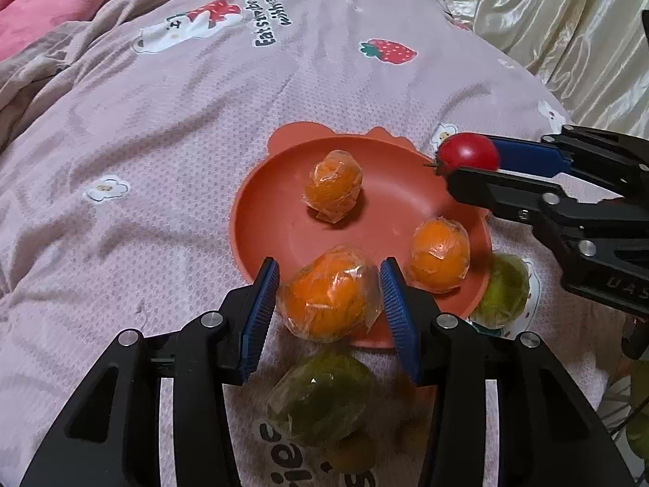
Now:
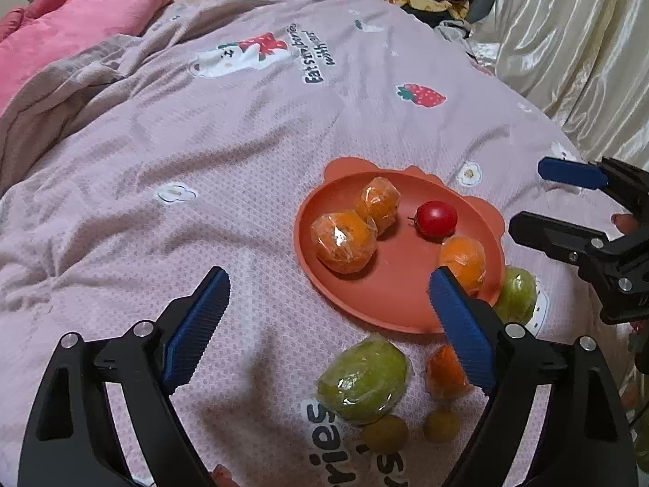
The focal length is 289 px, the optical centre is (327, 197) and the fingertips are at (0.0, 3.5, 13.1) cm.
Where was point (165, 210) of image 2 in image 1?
[96, 210]
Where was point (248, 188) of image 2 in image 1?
[183, 174]
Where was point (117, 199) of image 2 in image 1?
[52, 203]
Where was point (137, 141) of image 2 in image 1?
[73, 135]
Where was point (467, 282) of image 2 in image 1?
[444, 278]
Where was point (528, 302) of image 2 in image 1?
[520, 296]
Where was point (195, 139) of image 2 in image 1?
[128, 124]
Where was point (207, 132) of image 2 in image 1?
[141, 114]
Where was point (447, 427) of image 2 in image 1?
[420, 438]
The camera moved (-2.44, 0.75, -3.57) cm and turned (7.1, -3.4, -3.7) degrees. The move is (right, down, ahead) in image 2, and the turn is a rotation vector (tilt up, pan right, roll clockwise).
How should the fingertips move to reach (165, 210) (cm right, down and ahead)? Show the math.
Match in image 1: (96, 210)
Lens distortion: too large to triangulate
Estimated depth ≈ 18.4 cm
Right of the camera ≈ -11.6 cm
Down from the camera ≈ 1.0 cm
From the fingertips = (right, down, depth) - fingertips = (-11.6, 1.0, 18.4) - (0.0, 3.5, 13.1) = (-11.6, -2.5, 5.3) cm
Between the fingers? no
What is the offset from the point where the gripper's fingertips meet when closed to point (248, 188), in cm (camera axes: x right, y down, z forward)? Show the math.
Match in image 1: (183, 174)
Lens distortion: too large to triangulate
Estimated depth ≈ 22.0 cm
Right of the camera ≈ -6.2 cm
Down from the camera ≈ -0.7 cm
From the fingertips = (right, down, depth) - fingertips = (-6.2, -0.7, 22.0) - (0.0, 3.5, 13.1) = (-6.2, -4.2, 8.9) cm
Between the fingers? no
